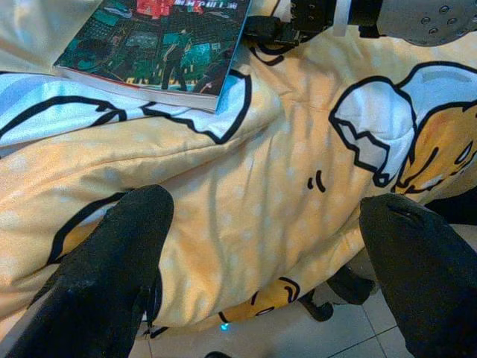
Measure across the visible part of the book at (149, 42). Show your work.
Real size: about 14.0 cm
Endpoints: (79, 31), (232, 56)
Apparent size = sqrt((232 - 79)^2 + (56 - 31)^2) = 155 px
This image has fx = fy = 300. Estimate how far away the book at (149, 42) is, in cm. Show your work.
Depth = focal length * real size / apparent size = 300 * 14.0 / 155 = 27.1 cm
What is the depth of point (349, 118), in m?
0.309
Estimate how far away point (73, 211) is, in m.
0.178
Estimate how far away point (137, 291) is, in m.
0.073
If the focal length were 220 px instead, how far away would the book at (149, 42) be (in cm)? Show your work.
Depth = focal length * real size / apparent size = 220 * 14.0 / 155 = 19.9 cm
